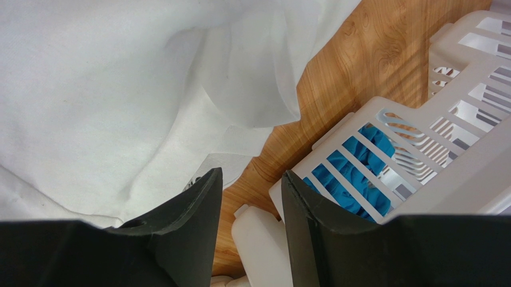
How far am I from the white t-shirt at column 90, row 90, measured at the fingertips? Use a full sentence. From the end effector fingertips to the white t-shirt at column 90, row 90 it is 10.2 cm.
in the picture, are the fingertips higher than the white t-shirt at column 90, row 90 No.
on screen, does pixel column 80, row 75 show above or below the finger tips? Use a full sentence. Pixel column 80, row 75 appears above the finger tips in the camera image.
